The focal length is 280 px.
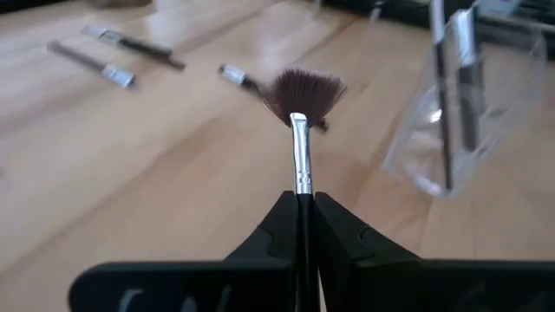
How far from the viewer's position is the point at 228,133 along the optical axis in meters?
0.242

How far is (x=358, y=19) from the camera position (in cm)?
47.9

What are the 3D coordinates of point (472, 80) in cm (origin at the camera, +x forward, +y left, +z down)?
(20.3, -14.1, -5.7)

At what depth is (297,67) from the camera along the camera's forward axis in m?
0.337

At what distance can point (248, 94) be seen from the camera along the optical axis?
0.288 metres

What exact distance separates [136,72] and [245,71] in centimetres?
11.8

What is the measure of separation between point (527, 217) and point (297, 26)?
14.68 inches

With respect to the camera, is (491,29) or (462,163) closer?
(462,163)

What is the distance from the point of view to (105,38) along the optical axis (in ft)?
1.165

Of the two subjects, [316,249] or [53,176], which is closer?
[316,249]

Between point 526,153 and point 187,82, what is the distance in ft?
1.100

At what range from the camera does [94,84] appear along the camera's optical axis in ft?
0.920

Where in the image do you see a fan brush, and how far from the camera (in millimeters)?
[303, 110], 120 millimeters

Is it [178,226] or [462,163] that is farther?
[462,163]

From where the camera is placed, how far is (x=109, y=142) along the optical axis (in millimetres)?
224

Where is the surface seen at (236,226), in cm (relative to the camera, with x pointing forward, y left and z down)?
(17.9, 2.8, 4.3)

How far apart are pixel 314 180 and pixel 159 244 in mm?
113

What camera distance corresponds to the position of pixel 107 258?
0.518ft
